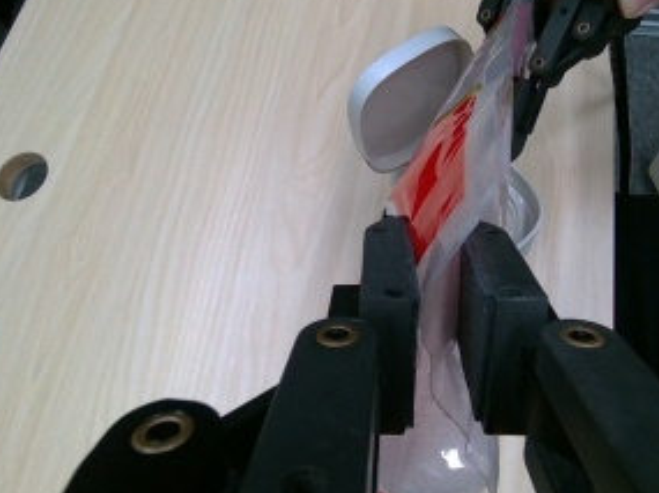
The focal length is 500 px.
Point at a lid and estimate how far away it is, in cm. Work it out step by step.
Pixel: (401, 89)
Endpoints: (362, 154), (441, 25)
Apparent size = sqrt((441 - 362)^2 + (154 - 25)^2) = 151 px
Physical size: about 7.4 cm
Distance from the camera = focal length * physical size / apparent size = 500 * 7.4 / 151 = 24.5 cm
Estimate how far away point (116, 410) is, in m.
0.368
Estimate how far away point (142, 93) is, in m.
0.471
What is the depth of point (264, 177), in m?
0.428
